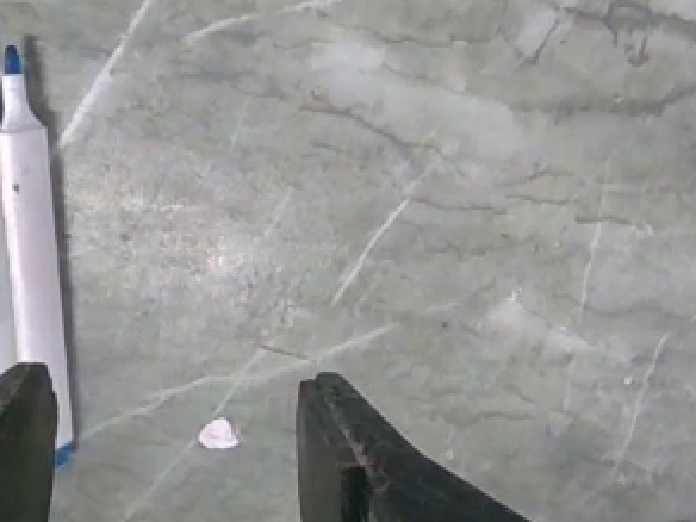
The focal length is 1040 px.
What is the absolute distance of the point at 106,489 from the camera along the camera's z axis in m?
0.281

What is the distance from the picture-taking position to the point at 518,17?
225 mm

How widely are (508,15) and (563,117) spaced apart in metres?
0.025

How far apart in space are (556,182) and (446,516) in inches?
6.05

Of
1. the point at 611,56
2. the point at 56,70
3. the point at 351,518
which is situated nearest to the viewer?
the point at 351,518

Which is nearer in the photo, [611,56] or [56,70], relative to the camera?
[611,56]

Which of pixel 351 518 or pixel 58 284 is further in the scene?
pixel 58 284

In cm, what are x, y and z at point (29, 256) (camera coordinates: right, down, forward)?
(-8.2, -0.1, 25.7)

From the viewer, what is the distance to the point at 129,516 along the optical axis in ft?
0.925

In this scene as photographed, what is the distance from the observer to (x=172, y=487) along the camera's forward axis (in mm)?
277

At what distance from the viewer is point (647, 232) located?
235mm

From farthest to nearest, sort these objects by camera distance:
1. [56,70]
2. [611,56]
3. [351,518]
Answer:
[56,70], [611,56], [351,518]

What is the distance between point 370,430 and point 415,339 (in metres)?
0.137

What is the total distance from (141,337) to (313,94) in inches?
3.08

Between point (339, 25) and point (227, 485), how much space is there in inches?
4.84

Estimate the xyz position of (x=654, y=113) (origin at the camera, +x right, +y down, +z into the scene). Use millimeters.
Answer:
(63, -31, 227)

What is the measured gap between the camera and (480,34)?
22.8 centimetres

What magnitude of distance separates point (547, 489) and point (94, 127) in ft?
0.462

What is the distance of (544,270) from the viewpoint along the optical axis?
0.241m

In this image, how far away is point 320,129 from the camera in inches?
9.44

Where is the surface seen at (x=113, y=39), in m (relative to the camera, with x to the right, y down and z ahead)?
(-0.056, -0.053, 0.242)

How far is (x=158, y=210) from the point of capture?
0.253m

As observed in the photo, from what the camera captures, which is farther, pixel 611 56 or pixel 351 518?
pixel 611 56
